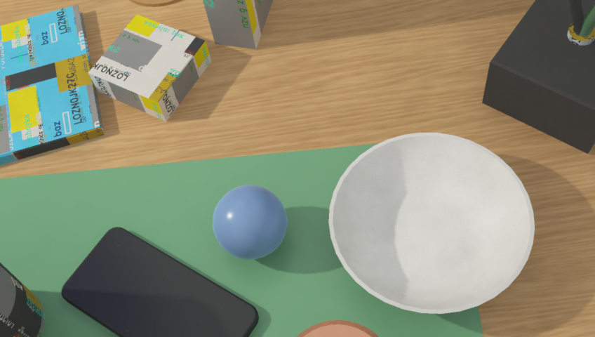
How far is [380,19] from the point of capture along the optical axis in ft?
2.307

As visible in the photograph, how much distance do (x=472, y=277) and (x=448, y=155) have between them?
0.099m

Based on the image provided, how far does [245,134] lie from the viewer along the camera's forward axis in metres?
0.651

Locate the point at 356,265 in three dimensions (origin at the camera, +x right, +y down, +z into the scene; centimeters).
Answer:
(4.3, 7.1, 55.3)

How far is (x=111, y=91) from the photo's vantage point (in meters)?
0.672

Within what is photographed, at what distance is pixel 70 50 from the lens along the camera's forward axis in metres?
0.704

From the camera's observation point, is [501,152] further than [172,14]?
No

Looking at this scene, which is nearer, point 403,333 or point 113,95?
point 403,333

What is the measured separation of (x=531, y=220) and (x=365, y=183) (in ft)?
0.418

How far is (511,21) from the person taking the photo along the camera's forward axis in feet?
2.254

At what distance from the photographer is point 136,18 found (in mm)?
692

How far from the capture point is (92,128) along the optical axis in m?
0.654

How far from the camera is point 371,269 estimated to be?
1.841ft

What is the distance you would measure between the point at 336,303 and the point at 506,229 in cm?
13.9

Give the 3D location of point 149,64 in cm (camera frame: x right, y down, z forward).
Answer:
(-13.0, -9.1, 66.2)

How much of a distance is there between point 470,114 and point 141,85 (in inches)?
11.13

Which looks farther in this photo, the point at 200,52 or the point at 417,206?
the point at 200,52
